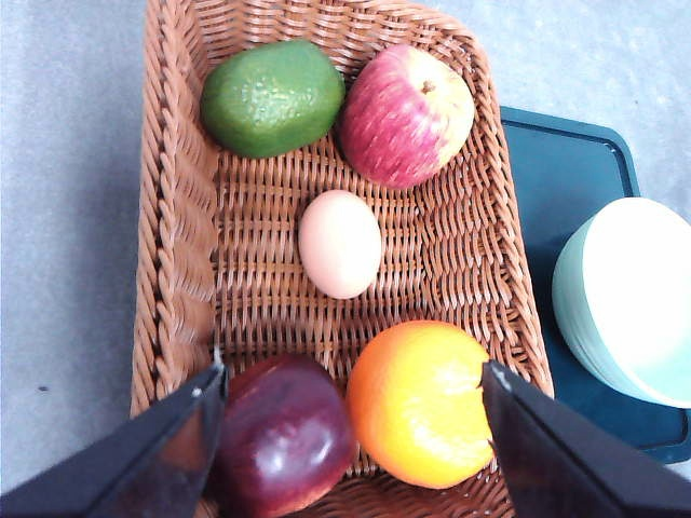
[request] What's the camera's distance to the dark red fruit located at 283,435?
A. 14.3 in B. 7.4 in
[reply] B
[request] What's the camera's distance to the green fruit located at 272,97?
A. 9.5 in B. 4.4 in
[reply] A
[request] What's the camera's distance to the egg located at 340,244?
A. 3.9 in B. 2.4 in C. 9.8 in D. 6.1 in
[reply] C
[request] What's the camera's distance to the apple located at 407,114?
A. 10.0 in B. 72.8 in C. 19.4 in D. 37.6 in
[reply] A
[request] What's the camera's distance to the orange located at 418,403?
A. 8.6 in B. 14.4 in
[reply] A
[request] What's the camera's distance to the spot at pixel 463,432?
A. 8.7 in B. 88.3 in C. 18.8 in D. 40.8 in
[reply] A
